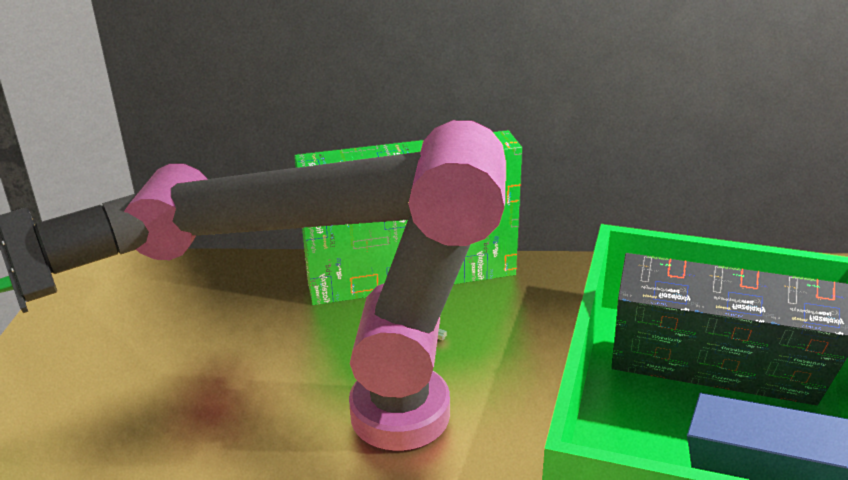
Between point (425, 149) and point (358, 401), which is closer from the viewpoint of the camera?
point (425, 149)

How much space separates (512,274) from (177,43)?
26.95 inches

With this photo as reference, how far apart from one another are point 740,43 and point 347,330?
793 millimetres

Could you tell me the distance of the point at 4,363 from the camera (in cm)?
101.8

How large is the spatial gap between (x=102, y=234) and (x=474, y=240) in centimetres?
45.9

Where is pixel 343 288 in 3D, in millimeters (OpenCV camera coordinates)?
(-107, 65, 1108)

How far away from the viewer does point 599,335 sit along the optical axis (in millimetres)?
1039

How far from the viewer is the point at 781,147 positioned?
56.13 inches

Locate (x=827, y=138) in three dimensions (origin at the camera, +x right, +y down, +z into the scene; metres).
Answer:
(0.687, -0.173, 1.413)

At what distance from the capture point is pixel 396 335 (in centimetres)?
80.9

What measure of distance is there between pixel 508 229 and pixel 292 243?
0.576m

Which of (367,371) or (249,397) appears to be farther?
(249,397)

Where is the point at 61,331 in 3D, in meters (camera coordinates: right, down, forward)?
(-0.467, 0.118, 1.071)

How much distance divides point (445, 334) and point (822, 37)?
80.4 centimetres

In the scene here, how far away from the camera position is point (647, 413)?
3.014ft

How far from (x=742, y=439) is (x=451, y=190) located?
0.334 m

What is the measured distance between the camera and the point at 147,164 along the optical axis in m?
1.495

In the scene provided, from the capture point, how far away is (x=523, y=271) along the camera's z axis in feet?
3.845

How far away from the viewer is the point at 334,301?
111.5cm

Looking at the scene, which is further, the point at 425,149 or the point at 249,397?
the point at 249,397

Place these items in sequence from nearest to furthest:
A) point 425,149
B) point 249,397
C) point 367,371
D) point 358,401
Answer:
1. point 425,149
2. point 367,371
3. point 358,401
4. point 249,397

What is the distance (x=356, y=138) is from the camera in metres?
1.451

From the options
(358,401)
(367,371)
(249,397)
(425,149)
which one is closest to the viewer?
(425,149)
